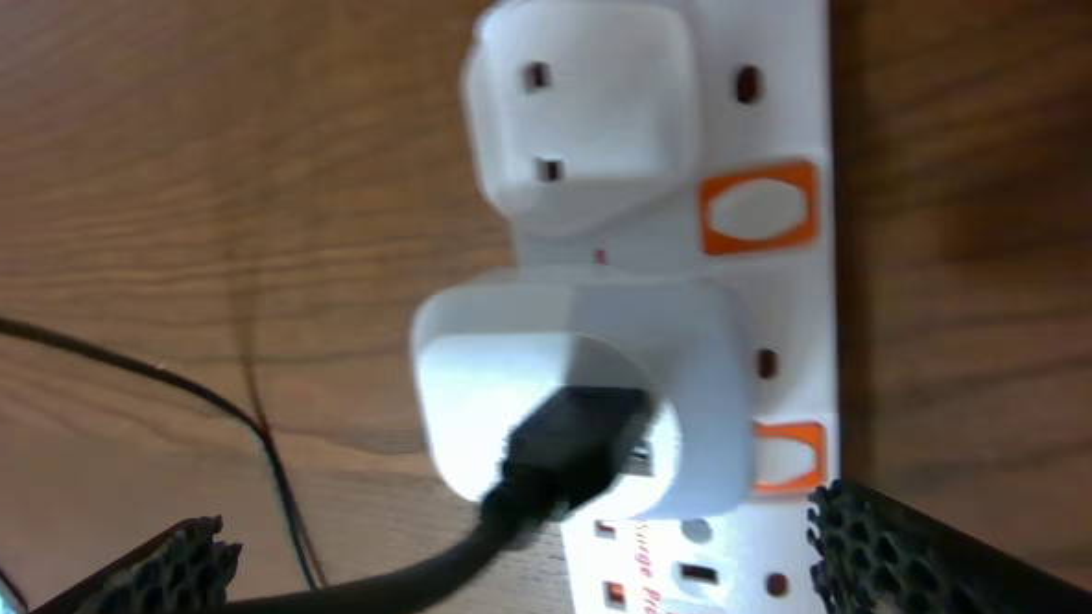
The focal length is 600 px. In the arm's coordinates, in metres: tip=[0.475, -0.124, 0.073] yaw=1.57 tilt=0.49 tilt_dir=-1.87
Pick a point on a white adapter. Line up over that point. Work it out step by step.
White adapter: at (532, 330)
Where the gripper would land: (634, 380)
Gap right in the picture ≈ -0.004 m
Gap up in the picture ≈ 0.030 m
Picture right, in the arm's axes = (cos(yaw), sin(yaw)) = (cos(1.57), sin(1.57)) = (0.001, 1.000)
Picture up, in the arm's axes = (-sin(yaw), cos(yaw)) = (-1.000, 0.001)
Move = gap right × picture right + gap up × picture up = -0.004 × (0.001, 1.000) + 0.030 × (-1.000, 0.001) = (-0.030, -0.004) m
Target = tip + move = (0.475, -0.124) + (-0.030, -0.004) = (0.445, -0.128) m
Distance to move = √((-0.030)² + (-0.004)²) = 0.030 m
Lined up to begin with (within 0.02 m)? 0.030 ≥ 0.02, so no
